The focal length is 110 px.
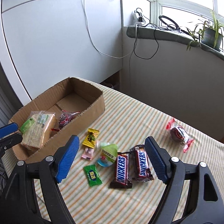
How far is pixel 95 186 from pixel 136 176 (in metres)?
0.080

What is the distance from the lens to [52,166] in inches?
2.53

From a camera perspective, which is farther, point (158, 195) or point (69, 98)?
point (69, 98)

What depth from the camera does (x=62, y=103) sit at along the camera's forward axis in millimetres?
326

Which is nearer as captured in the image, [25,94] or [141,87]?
[25,94]

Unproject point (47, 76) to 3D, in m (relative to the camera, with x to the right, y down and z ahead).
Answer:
(-0.252, -0.137, 0.347)

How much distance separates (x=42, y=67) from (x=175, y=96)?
0.710 meters

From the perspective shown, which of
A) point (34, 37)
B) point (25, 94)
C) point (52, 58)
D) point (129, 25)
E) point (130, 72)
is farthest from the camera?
point (130, 72)

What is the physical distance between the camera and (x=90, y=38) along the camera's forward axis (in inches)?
16.39

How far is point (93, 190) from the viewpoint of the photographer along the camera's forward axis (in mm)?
165

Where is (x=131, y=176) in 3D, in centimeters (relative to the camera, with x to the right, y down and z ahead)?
(3.6, 12.1, 17.4)

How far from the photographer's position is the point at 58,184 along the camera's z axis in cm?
16.7

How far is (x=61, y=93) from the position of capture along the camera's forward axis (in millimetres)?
332

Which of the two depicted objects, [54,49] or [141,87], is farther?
[141,87]

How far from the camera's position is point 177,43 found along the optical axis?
399mm

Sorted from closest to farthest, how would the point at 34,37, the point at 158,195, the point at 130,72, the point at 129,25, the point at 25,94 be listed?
the point at 158,195
the point at 34,37
the point at 25,94
the point at 129,25
the point at 130,72

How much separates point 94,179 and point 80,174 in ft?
0.100

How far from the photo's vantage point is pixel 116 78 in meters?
0.817

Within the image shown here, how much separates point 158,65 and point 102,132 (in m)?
0.523

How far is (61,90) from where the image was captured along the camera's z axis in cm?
32.8

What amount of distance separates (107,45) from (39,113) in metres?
0.497

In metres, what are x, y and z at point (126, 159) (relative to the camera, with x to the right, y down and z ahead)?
(0.027, 0.091, 0.191)

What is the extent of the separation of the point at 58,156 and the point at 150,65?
65.9cm
